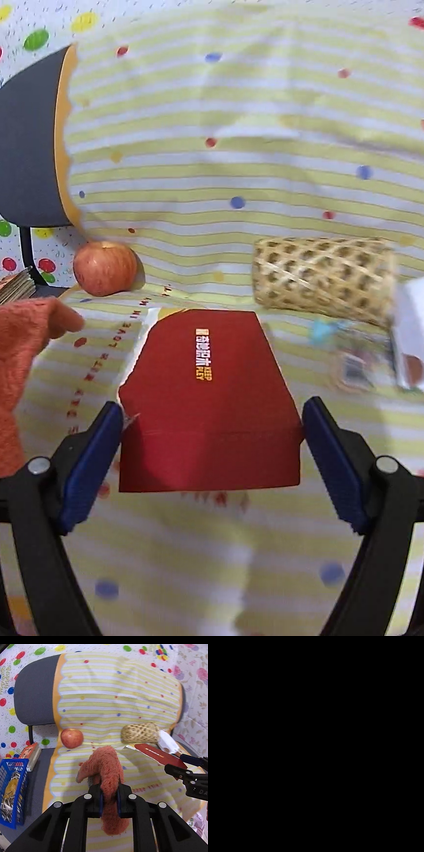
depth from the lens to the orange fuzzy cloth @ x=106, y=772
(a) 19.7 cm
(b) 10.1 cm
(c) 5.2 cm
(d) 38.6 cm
b

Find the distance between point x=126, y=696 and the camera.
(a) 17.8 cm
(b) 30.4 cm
b

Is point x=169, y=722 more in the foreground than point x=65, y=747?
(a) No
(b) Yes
a

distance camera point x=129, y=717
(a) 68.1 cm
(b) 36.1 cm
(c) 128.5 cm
b

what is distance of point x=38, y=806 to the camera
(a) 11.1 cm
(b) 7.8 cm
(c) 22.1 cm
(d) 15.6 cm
d

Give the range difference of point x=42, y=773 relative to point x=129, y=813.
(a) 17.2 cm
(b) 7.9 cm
a

